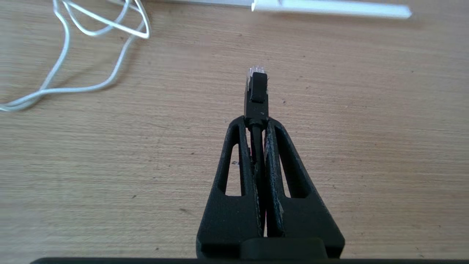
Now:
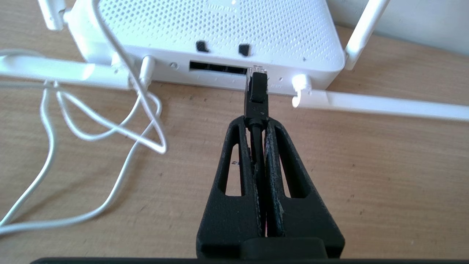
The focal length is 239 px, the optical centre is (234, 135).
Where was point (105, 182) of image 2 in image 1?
[107, 62]
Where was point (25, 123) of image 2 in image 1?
[43, 24]
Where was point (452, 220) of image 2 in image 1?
[380, 95]
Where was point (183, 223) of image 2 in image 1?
[166, 88]
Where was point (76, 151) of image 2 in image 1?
[83, 42]
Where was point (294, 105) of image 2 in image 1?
[252, 9]
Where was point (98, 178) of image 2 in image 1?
[102, 60]
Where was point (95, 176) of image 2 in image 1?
[100, 59]
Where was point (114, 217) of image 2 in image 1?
[116, 84]
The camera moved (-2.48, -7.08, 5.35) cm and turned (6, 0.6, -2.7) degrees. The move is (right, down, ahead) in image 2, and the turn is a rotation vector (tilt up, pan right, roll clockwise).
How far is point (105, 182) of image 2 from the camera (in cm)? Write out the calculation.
In image 1: (107, 62)
Lens distortion: small
Corrected for the turn = (107, 62) rotated by (-6, -0.6, 2.7) degrees = (110, 83)
Parallax in y = 83 - 182 = -99 px
Pixels from centre = 83 - 135 = -52 px
Depth = (focal length * move down - pixels from centre * move ahead) / parallax = (239 * (-7.08) - (-52) * 5.35) / (-99) = (-1692.12 - (-278.2)) / (-99) = -1413.92 / (-99) = 14.3 cm
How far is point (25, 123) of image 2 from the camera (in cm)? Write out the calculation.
In image 1: (43, 24)
Lens distortion: small
Corrected for the turn = (43, 24) rotated by (-6, -0.6, 2.7) degrees = (52, 44)
Parallax in y = 44 - 123 = -79 px
Pixels from centre = 44 - 135 = -91 px
Depth = (focal length * move down - pixels from centre * move ahead) / parallax = (239 * (-7.08) - (-91) * 5.35) / (-79) = (-1692.12 - (-486.85)) / (-79) = -1205.27 / (-79) = 15.3 cm
